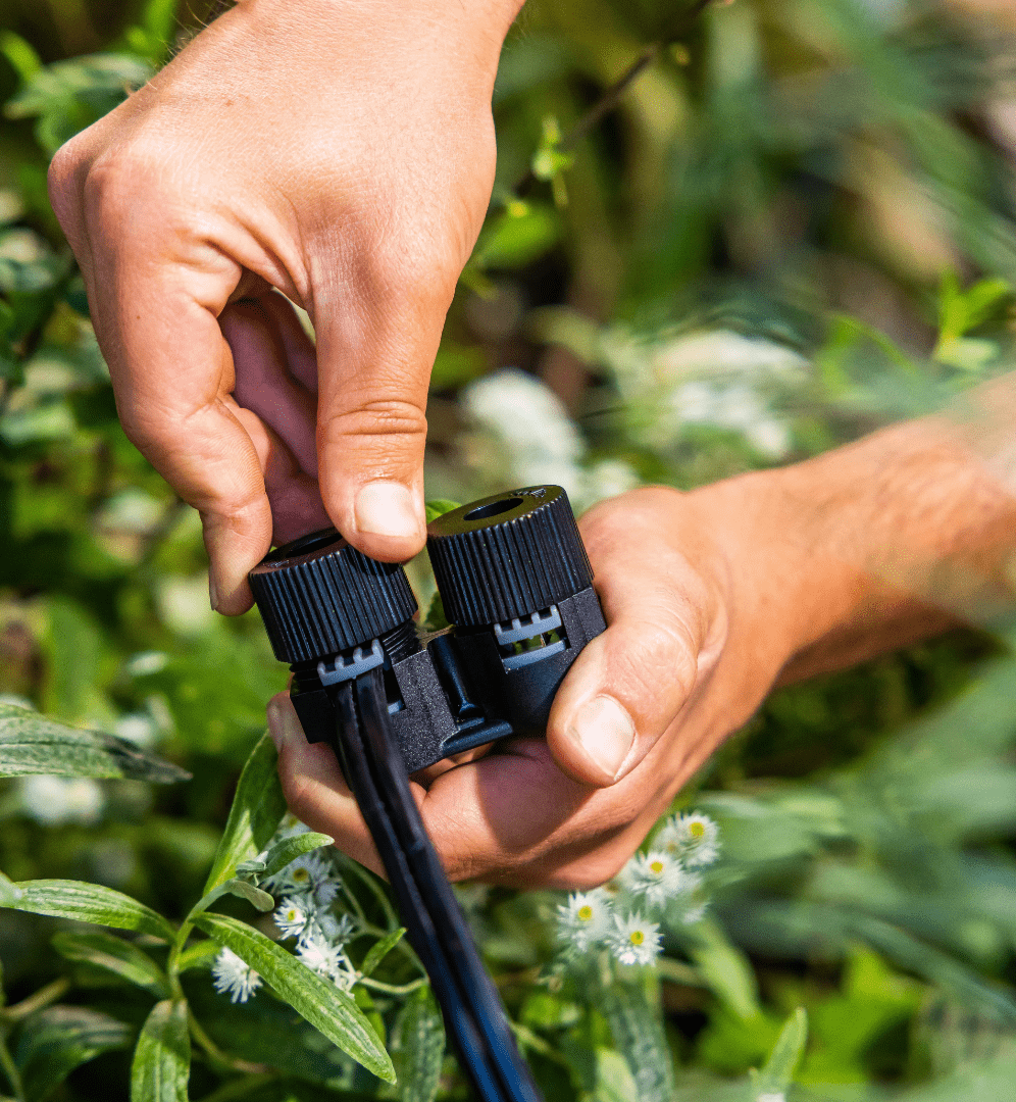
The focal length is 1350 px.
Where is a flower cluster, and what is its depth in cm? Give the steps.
Location: (300, 924)
Opposite edges: (245, 1002), (331, 865)
Span in the image = sqrt((331 - 245)^2 + (1002 - 865)^2) = 162 px
Physical span ≈ 3.3 cm
Depth = focal length * physical span / span in the image = 1350 * 3.3 / 162 = 27.5 cm
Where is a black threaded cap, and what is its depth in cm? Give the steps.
Location: (327, 596)
Opposite edges: (255, 596), (413, 596)
Span in the image = 413 - 255 = 158 px
Physical span ≈ 3.1 cm
Depth = focal length * physical span / span in the image = 1350 * 3.1 / 158 = 26.5 cm
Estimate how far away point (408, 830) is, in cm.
24.9
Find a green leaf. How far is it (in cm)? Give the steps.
Location: (302, 991)
Opposite edges: (205, 911), (393, 1068)
Span in the image = sqrt((393 - 205)^2 + (1068 - 911)^2) = 245 px
Physical span ≈ 4.6 cm
Depth = focal length * physical span / span in the image = 1350 * 4.6 / 245 = 25.3 cm
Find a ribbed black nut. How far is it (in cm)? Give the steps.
Location: (508, 554)
Opposite edges: (438, 579), (576, 533)
Span in the image = sqrt((576 - 438)^2 + (579 - 533)^2) = 145 px
Physical span ≈ 2.9 cm
Depth = focal length * physical span / span in the image = 1350 * 2.9 / 145 = 27.0 cm
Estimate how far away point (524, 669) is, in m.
0.271
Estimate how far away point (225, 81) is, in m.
0.283
